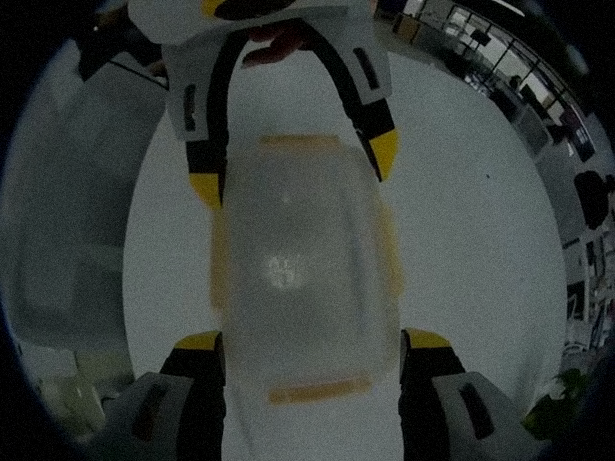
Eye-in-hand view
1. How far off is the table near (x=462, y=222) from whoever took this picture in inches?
approximately 8.8 in
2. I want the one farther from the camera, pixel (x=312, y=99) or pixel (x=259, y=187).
pixel (x=312, y=99)
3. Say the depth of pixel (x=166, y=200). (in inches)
approximately 7.4 in
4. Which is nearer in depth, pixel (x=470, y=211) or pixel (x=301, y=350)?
pixel (x=301, y=350)
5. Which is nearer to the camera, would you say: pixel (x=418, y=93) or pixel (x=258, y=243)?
pixel (x=258, y=243)
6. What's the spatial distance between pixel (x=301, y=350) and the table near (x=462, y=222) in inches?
approximately 10.1 in
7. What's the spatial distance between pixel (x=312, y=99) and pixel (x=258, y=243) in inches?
approximately 9.4 in
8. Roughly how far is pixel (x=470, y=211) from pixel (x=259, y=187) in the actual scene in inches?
approximately 11.4 in
